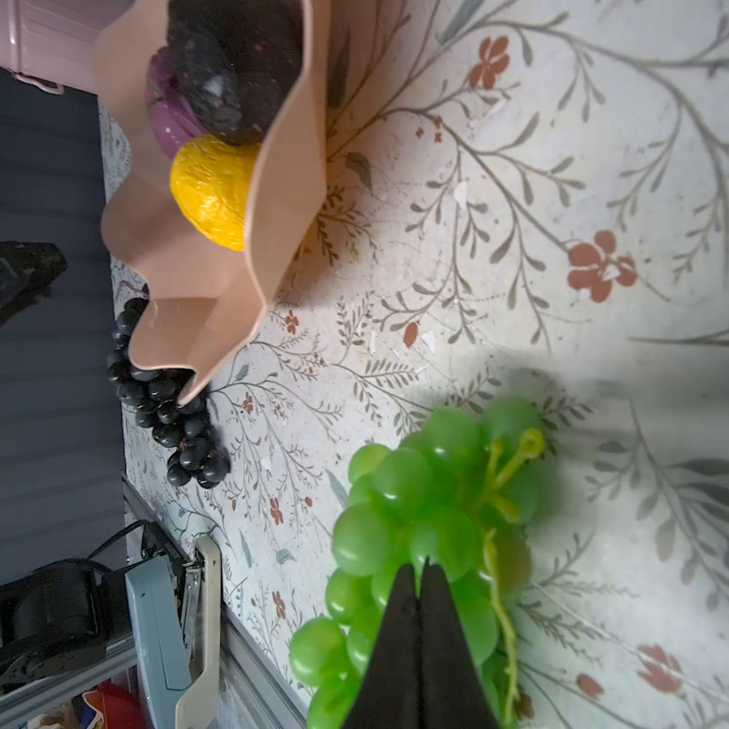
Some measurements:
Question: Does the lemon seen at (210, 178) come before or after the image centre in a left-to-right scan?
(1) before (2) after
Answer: (1) before

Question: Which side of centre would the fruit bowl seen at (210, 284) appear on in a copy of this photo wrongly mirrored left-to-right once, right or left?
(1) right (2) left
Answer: (1) right

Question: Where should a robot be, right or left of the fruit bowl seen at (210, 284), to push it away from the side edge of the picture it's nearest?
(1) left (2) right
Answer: (1) left

